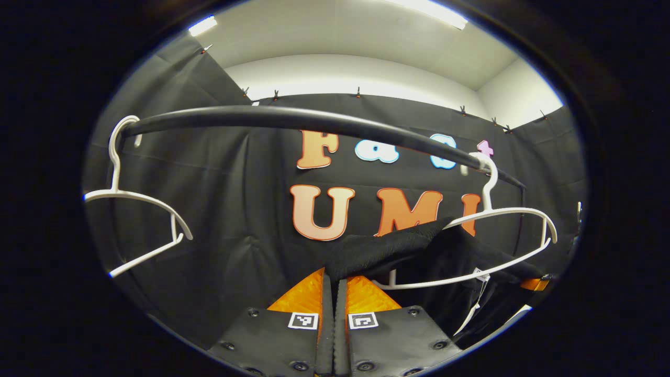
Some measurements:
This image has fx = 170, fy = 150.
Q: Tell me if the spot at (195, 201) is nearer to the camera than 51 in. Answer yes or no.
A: Yes.
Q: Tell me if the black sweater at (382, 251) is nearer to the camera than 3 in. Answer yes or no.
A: No.
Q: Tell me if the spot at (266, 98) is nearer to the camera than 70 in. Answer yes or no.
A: Yes.
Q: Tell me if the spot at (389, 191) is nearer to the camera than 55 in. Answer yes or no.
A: Yes.
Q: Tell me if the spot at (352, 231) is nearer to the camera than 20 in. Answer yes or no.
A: No.
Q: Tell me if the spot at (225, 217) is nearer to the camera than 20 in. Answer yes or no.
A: No.
